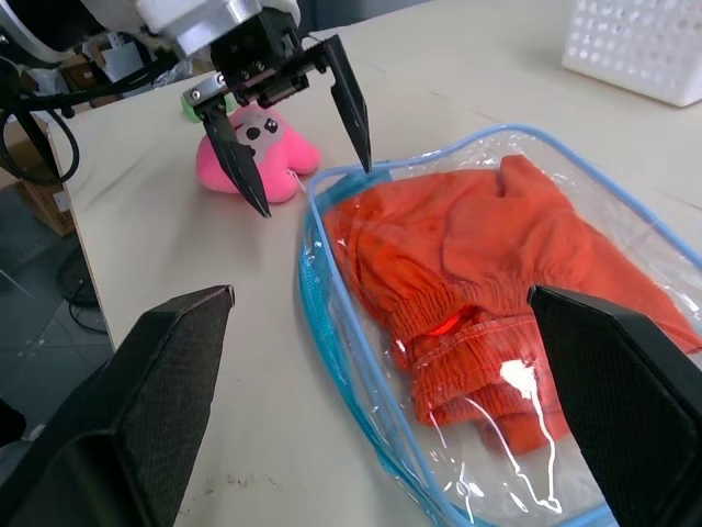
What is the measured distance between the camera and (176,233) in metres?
0.345

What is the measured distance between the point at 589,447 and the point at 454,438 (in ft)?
0.434

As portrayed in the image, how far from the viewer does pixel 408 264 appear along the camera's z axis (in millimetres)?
255

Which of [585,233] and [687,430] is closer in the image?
[687,430]

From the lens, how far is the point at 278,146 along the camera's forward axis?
0.344 m

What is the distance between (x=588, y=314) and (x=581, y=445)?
0.024m

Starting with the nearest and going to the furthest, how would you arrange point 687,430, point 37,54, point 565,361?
1. point 687,430
2. point 565,361
3. point 37,54

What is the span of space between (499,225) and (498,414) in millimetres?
116

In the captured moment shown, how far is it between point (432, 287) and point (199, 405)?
17.7cm

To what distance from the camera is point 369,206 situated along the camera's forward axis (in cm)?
29.7

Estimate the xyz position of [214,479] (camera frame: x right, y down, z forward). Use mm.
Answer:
(-63, 104, 206)

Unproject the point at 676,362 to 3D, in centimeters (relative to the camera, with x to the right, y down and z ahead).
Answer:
(4.8, 1.5, 6.3)

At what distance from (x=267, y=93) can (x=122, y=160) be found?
24.8cm

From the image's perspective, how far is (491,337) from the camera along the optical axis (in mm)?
211

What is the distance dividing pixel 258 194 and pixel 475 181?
0.494ft

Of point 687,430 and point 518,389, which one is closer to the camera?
point 687,430

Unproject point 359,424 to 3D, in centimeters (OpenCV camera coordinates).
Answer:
(0.6, 8.0, 21.3)

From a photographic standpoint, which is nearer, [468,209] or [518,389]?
[518,389]

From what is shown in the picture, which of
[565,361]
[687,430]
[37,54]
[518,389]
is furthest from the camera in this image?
[37,54]

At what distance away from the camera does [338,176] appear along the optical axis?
368 mm

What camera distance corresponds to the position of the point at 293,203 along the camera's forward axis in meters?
0.349

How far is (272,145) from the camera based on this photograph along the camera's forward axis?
1.123 ft

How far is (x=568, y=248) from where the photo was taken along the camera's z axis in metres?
0.245
